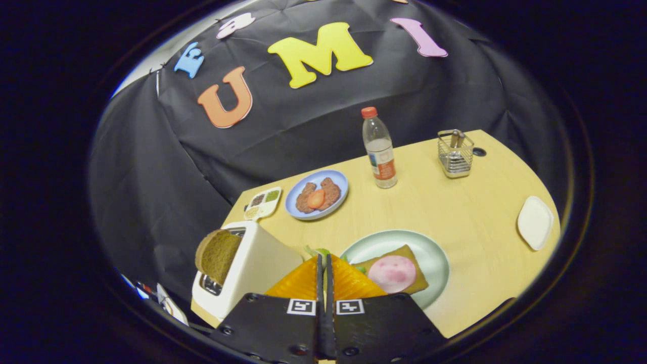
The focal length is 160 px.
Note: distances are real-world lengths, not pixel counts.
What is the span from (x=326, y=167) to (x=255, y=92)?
539 mm

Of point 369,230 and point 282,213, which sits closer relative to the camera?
point 369,230

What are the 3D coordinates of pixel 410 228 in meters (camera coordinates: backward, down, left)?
(-0.310, 0.108, -0.179)

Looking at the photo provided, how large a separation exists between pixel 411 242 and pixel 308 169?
663mm

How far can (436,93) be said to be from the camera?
1.588ft

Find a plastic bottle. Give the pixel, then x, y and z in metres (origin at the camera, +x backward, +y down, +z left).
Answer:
(379, 148), at (-0.357, -0.096, -0.118)

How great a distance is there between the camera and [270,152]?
2.553 ft

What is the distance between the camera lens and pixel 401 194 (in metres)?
0.397

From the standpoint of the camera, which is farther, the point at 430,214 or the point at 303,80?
the point at 303,80

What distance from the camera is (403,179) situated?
0.437 metres

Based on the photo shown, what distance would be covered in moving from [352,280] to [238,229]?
24.9 centimetres

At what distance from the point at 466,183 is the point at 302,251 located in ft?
1.557

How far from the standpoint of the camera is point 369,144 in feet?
1.201

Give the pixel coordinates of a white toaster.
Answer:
(252,270)

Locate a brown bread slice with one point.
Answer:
(218, 255)

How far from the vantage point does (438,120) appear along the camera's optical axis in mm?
574

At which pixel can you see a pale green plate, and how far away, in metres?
(434, 253), 0.221 metres

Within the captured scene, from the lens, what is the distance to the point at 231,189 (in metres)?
0.917

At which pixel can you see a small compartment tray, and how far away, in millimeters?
(263,203), 596 millimeters

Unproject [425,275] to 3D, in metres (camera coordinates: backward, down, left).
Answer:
(-0.202, 0.183, -0.171)

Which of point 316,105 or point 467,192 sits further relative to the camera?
point 316,105

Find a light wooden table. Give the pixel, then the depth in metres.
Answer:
(455,212), 0.278 metres

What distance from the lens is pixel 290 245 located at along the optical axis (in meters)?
0.396
